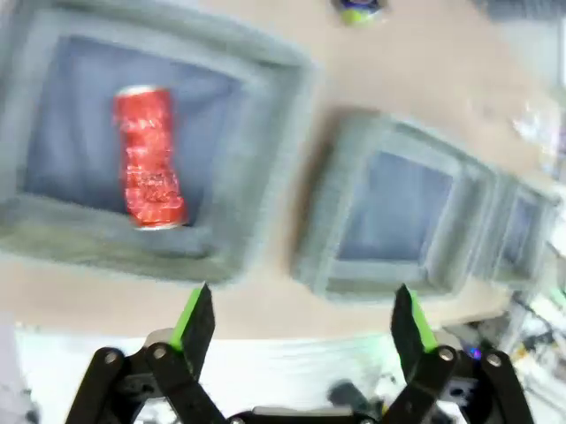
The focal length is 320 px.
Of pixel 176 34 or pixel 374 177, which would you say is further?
pixel 374 177

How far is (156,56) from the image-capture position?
26.7 centimetres

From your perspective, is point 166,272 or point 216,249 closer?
point 166,272

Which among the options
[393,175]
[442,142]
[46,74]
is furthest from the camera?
[393,175]

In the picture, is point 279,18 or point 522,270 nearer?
point 279,18

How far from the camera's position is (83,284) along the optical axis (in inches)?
11.99

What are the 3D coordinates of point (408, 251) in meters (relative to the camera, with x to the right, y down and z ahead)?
(0.192, 0.055, 0.484)

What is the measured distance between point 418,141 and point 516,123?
0.301m

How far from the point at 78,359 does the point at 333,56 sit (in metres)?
0.599

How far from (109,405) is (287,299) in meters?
0.358

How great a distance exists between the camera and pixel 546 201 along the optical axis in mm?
595

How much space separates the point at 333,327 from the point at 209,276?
0.876 ft

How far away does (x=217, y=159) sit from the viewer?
32.5 cm

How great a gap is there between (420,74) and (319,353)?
60.4cm

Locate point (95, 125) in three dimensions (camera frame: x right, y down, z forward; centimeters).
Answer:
(-18.5, -8.8, 26.6)

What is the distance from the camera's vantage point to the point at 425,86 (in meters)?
0.406

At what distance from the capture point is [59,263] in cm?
21.7

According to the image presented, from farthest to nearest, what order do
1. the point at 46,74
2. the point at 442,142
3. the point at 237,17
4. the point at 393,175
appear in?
the point at 393,175 > the point at 442,142 > the point at 237,17 > the point at 46,74

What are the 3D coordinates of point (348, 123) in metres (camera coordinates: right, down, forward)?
(0.067, -0.102, 0.338)

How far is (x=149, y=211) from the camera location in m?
0.273

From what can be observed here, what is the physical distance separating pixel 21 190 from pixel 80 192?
0.070m

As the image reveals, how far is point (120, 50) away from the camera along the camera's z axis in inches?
9.92

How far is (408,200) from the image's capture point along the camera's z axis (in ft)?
1.477
